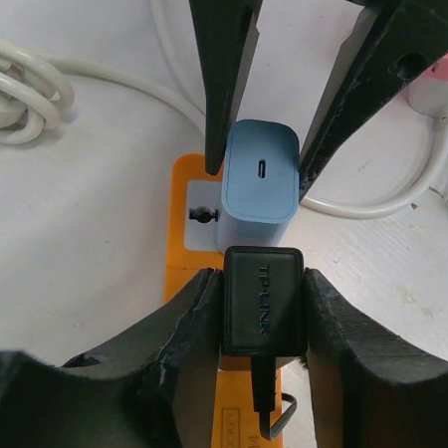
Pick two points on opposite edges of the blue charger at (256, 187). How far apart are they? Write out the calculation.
Real span ~ 2.7 cm
Endpoints: (222, 184), (298, 192)
Span in the image = sqrt((298 - 222)**2 + (192 - 184)**2) = 76 px
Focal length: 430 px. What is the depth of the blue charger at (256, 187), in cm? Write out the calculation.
Distance from the camera = focal length * real span / span in the image = 430 * 2.7 / 76 = 15.3 cm
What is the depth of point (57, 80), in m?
0.20
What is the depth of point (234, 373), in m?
0.16
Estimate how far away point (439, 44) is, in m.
0.11
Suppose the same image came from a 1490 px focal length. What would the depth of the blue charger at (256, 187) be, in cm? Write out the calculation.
Distance from the camera = focal length * real span / span in the image = 1490 * 2.7 / 76 = 52.9 cm
